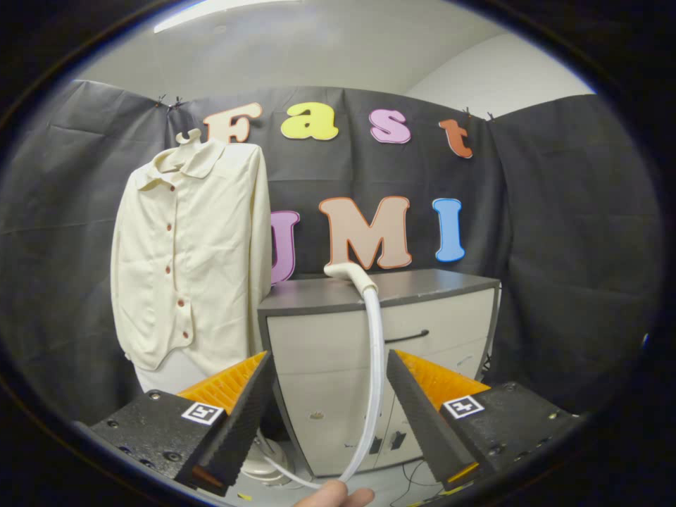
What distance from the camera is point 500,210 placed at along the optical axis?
36.00 inches

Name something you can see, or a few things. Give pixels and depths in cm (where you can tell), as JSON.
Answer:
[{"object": "pale ceiling", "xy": [328, 49]}, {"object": "low cabinet", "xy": [334, 373], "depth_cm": 38.8}, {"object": "long strip light", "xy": [213, 5]}, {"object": "dark drawer handle", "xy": [406, 336], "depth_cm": 41.1}, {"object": "floor", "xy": [398, 486]}]

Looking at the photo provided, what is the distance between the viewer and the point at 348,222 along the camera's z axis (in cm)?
81.6

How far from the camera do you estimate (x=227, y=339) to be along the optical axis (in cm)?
37.3

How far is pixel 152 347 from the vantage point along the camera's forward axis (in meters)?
0.34

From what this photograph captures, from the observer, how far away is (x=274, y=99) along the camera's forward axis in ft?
2.48

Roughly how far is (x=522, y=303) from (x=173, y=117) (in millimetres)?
1978

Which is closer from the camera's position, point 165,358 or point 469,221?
point 165,358

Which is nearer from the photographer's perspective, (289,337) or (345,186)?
(289,337)

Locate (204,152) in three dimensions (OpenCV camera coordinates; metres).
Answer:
(-0.300, -0.268, 0.413)

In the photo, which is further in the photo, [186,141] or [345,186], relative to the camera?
[345,186]

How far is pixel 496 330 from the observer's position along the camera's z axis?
1.01m

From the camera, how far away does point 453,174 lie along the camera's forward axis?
2.923 feet

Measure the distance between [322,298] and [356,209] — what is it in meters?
0.49

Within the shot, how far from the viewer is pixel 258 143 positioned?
29.71 inches

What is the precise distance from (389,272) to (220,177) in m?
0.68

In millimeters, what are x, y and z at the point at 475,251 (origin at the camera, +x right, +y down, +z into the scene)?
(621, -19, 911)

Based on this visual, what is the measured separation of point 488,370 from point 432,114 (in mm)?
1688
